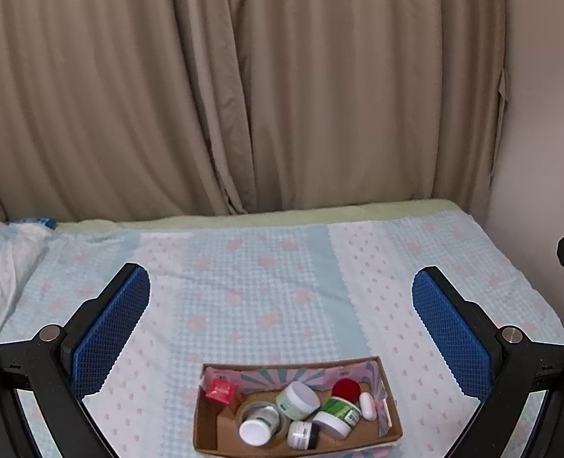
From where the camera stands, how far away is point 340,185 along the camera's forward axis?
0.973m

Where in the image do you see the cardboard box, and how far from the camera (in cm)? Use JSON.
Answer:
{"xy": [389, 420], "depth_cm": 39.9}

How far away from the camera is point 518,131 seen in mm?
745

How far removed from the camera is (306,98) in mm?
831

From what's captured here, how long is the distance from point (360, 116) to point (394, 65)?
182mm

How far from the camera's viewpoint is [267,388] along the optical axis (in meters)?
0.515

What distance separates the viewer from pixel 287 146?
0.942m

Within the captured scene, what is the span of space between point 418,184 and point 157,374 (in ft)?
3.164

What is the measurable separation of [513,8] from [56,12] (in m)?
1.430

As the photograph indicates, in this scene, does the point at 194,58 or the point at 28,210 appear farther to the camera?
the point at 28,210

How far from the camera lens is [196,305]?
692 mm

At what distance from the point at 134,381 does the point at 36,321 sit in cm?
33.9

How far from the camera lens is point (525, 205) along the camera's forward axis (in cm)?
77.4

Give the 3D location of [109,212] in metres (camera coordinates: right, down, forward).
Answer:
(-0.610, -0.041, 0.992)

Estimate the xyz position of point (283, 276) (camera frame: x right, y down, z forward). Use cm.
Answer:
(0.2, 11.8, 76.4)

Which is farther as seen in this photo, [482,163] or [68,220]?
[68,220]

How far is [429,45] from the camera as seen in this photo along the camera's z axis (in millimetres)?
715

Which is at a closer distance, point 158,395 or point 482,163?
point 158,395
